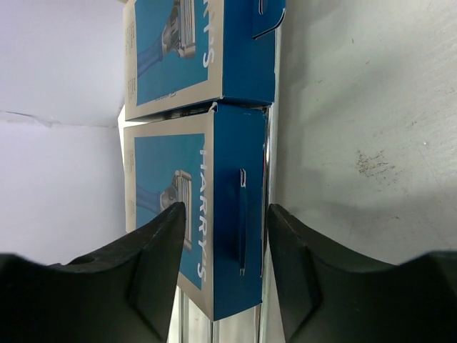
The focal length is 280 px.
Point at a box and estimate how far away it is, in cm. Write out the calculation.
Location: (198, 160)
Endpoints: (194, 115), (194, 302)
Apparent span = 302 - 115 = 187 px
Real span ≈ 11.0 cm
Distance = focal length × real span / apparent span = 280 × 11.0 / 187 = 16.5 cm
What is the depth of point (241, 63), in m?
0.137
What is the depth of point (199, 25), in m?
0.150
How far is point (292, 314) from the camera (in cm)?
9.2
